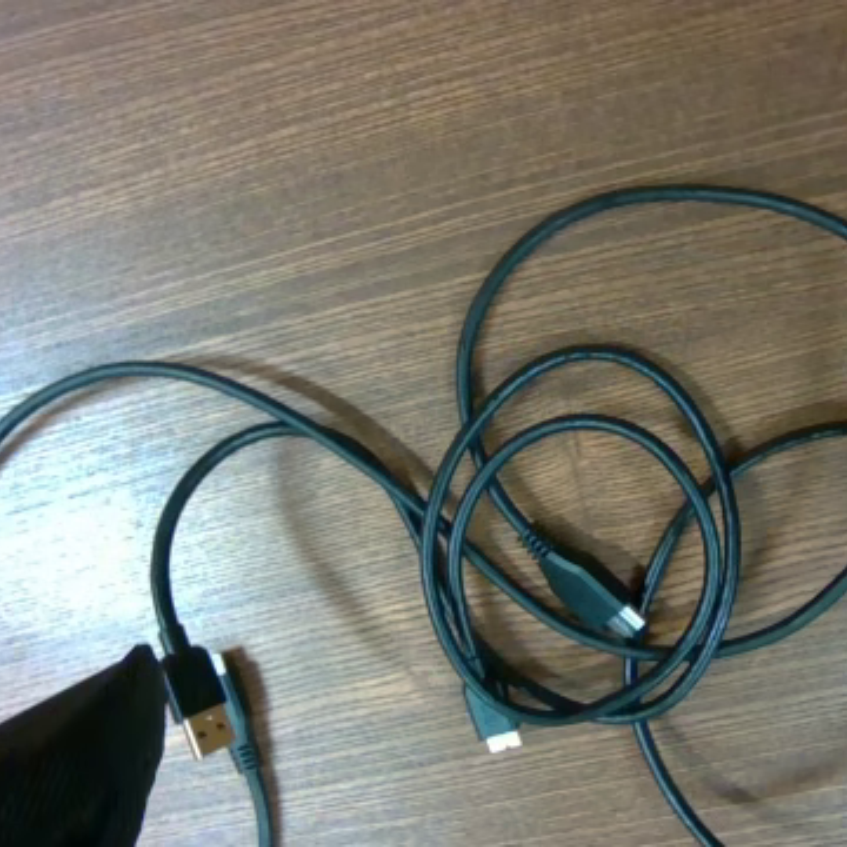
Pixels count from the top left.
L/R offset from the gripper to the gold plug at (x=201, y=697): 12.0 centimeters left.
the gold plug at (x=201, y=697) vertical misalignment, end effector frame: 13.2 centimeters down.
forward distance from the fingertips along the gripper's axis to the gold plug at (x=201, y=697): 13.4 centimeters.
